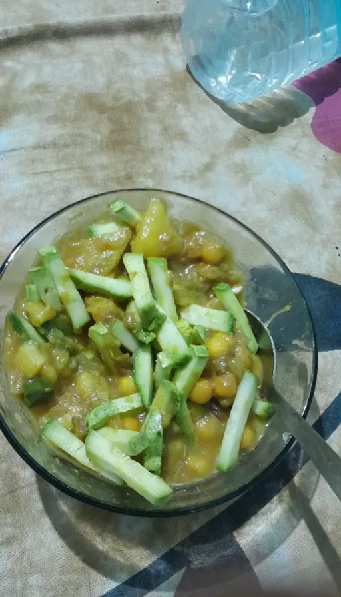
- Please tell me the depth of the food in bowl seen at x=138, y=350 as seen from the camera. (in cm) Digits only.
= 34.9
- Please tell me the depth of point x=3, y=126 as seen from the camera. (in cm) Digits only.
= 44.3
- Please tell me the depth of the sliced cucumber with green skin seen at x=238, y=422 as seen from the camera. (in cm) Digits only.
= 34.0
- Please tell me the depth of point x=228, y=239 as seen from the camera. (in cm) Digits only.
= 38.8
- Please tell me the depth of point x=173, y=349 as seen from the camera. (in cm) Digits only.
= 34.1
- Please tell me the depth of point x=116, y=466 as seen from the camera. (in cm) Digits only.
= 31.5
